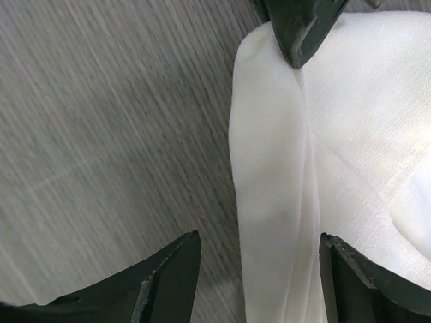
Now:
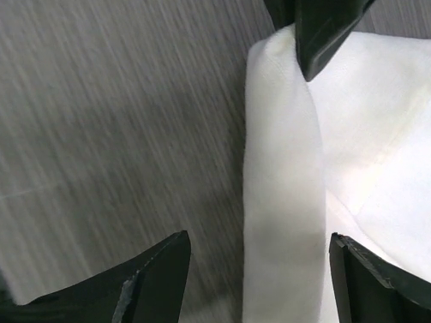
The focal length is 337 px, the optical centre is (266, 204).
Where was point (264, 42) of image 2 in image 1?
moved
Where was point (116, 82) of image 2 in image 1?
[32, 99]
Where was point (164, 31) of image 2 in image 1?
[76, 35]
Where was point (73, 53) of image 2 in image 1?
out of view
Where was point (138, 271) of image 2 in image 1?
on the gripper
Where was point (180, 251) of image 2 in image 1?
on the gripper
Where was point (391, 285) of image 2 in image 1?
on the gripper
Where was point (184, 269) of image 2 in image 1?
on the gripper
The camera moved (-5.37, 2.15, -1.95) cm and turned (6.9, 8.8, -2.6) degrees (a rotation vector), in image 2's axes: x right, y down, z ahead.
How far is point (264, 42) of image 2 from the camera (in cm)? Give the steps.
Match in image 1: it moved, so can't triangulate
Estimated depth: about 14.5 cm
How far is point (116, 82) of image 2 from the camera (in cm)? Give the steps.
Match in image 1: (32, 99)
Lens distortion: small
Without the rotation = (32, 99) rotated by (-6.9, -8.8, 2.6) degrees = (-39, 119)
Parallax in x = -39 - 116 = -155 px
Pixels from centre = -39 - 266 = -305 px
Depth = (focal length * move right - pixels from centre * move ahead) / parallax = (337 * (-5.37) - (-305) * (-1.95)) / (-155) = (-1809.69 - 594.75) / (-155) = -2404.44 / (-155) = 15.5 cm
